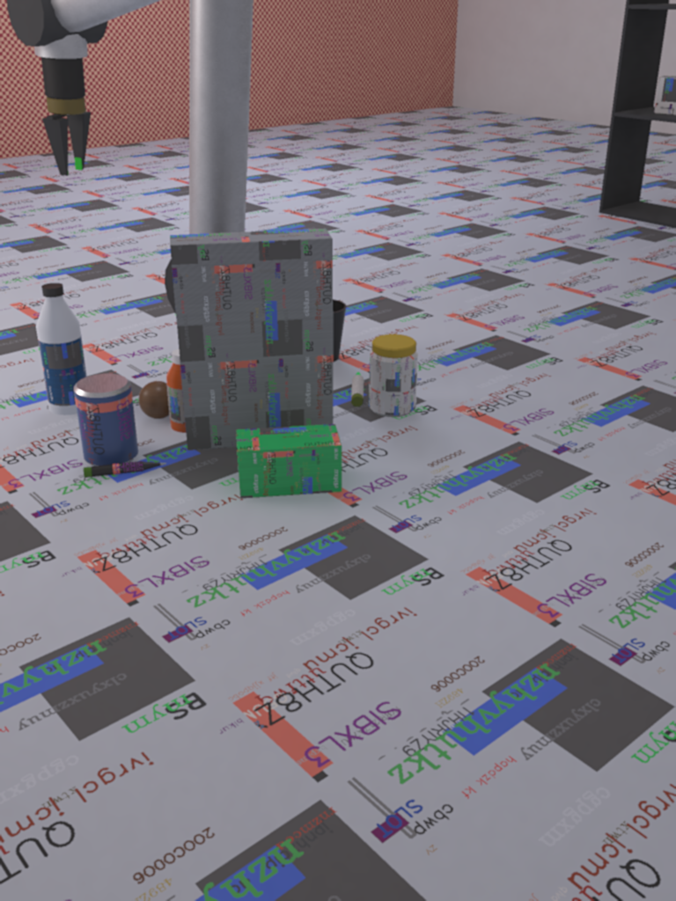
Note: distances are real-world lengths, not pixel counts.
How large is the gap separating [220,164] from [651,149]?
2.74 m

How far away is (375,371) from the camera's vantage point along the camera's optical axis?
1350 millimetres

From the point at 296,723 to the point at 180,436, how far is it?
23.71 inches

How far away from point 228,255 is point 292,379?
193 millimetres

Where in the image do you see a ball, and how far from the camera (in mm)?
(154, 399), 1335 mm

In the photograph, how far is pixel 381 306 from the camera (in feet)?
6.04

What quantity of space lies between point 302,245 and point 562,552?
501 mm

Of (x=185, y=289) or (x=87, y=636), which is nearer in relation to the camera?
(x=87, y=636)

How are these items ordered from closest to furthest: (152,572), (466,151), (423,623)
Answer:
(423,623)
(152,572)
(466,151)

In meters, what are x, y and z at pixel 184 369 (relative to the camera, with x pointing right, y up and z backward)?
(-0.205, 0.108, -1.223)

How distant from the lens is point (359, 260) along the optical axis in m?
2.15

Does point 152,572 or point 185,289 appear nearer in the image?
point 152,572

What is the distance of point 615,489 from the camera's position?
1.18 m

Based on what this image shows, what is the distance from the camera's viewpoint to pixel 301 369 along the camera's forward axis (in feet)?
4.11

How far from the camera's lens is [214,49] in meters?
1.22

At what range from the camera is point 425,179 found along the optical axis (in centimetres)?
300.3

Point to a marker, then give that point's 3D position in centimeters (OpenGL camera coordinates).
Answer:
[357,390], at (3.1, 9.4, -142.0)

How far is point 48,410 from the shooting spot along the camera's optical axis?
4.589 feet

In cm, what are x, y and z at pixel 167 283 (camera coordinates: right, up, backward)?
(-26.7, 26.1, -143.3)
